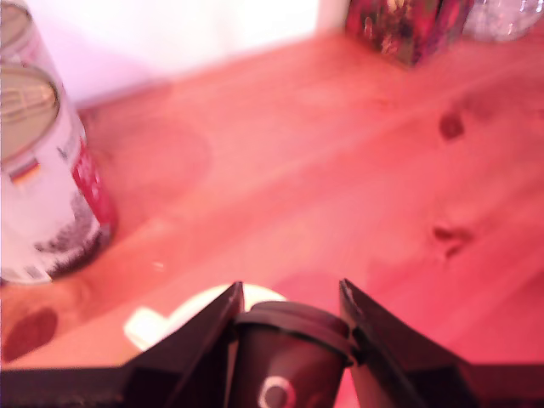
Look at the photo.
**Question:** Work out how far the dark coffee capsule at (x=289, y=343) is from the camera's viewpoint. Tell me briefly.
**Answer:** Depth: 8.8 centimetres.

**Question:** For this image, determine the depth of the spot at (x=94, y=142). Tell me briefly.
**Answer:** 36.3 centimetres from the camera.

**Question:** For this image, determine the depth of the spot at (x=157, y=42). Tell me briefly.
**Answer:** 39.3 centimetres, roughly.

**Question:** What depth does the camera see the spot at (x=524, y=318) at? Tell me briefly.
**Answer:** Its depth is about 27.4 centimetres.

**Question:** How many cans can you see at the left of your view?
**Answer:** Two cans.

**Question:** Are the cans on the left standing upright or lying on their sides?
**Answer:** The cans are standing upright.

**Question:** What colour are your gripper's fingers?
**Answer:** My gripper's fingers are black.

